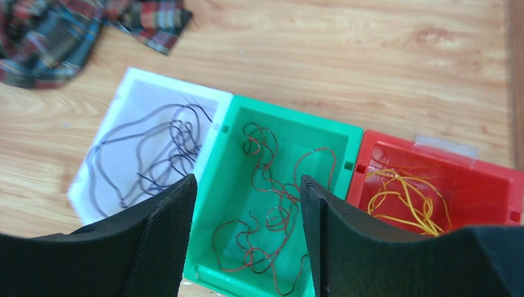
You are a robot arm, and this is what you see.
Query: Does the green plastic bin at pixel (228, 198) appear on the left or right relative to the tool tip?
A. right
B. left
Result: B
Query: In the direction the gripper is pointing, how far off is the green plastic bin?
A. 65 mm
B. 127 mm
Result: A
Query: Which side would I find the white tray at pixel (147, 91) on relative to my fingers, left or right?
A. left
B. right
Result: A
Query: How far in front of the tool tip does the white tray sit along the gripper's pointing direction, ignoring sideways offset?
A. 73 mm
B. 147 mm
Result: B
